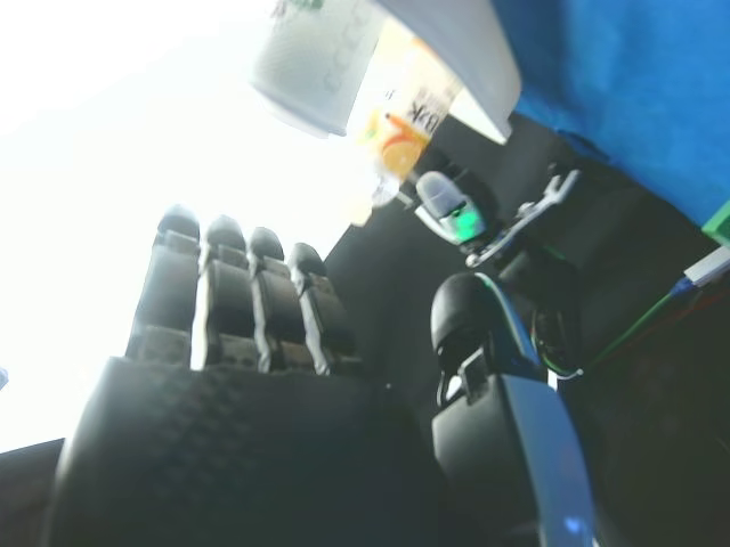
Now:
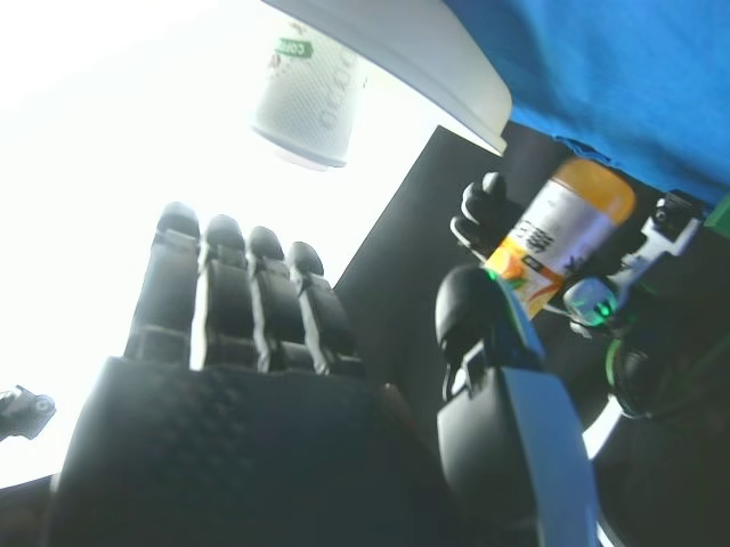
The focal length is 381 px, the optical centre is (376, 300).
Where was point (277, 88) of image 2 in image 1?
[280, 39]
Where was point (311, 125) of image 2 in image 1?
[315, 86]
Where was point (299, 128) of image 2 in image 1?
[302, 86]
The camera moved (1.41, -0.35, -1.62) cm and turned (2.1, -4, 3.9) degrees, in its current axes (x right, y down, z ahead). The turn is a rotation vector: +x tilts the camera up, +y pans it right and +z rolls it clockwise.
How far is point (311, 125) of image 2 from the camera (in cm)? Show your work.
Match in image 1: (315, 86)
Lens distortion: small
With the camera's turn undone = (315, 86) rotated by (-2.1, 4, -3.9) degrees = (329, 110)
Shift in x = 329 - 311 = 18 px
Pixels from centre = 329 - 376 = -47 px
Depth = (focal length × move right - pixels from centre × move ahead) / shift = (381 × 1.41 - (-47) × (-1.62)) / 18 = (537.21 - 76.14) / 18 = 461.07 / 18 = 25.6 cm
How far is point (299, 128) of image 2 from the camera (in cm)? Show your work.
Match in image 1: (302, 86)
Lens distortion: small
With the camera's turn undone = (302, 86) rotated by (-2.1, 4, -3.9) degrees = (317, 111)
Shift in x = 317 - 299 = 18 px
Pixels from centre = 317 - 376 = -59 px
Depth = (focal length × move right - pixels from centre × move ahead) / shift = (381 × 1.41 - (-59) × (-1.62)) / 18 = (537.21 - 95.58) / 18 = 441.63 / 18 = 24.5 cm
